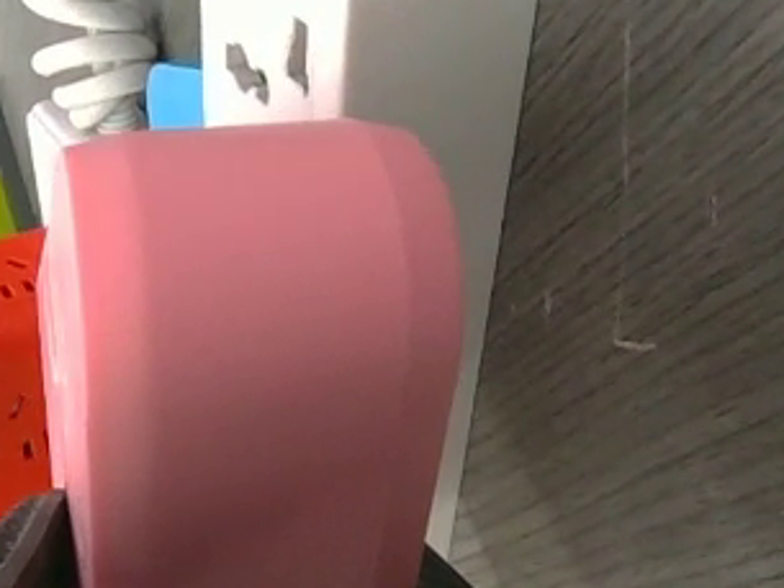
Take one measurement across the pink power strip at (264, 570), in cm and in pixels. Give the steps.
Real size ~ 3.2 cm
Endpoints: (82, 582), (418, 560)
Size in pixels = sqrt((418 - 82)**2 + (582 - 560)**2) = 337 px
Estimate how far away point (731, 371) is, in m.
0.141
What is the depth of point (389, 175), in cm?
9.7
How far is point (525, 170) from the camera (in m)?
0.168
